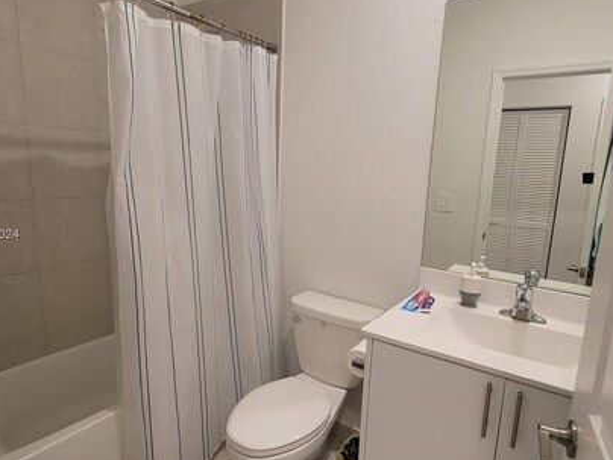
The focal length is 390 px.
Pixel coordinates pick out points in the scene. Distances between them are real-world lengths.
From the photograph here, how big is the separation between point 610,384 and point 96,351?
7.01 feet

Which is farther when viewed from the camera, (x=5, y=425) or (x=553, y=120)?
(x=5, y=425)

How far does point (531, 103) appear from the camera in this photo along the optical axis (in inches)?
52.4

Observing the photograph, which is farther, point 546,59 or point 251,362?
point 251,362

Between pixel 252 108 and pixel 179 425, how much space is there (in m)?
1.33

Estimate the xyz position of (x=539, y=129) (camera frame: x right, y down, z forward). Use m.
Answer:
(0.79, -0.34, 1.33)

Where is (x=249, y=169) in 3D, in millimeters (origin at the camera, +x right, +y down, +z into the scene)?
(-247, -263, 1732)

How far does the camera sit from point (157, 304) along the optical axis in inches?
55.8

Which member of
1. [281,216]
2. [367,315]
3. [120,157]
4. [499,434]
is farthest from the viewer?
[281,216]

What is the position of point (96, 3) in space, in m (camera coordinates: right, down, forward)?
(-0.99, -1.07, 1.89)

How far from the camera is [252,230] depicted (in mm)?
1755

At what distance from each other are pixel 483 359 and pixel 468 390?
0.09m

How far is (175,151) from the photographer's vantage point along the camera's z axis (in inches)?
56.2

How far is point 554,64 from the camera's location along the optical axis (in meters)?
1.28

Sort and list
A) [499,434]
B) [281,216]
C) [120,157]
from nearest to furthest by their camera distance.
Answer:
[499,434] < [120,157] < [281,216]

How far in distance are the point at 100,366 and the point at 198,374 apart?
2.45 ft

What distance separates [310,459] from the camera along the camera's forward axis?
56.0 inches

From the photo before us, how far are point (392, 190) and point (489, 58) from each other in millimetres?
580

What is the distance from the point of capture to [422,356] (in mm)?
1071

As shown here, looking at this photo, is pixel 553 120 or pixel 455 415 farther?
pixel 553 120

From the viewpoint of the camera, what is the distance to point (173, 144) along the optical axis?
1423 mm

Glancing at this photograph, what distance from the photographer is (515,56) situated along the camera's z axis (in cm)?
135

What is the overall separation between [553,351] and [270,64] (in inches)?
61.9
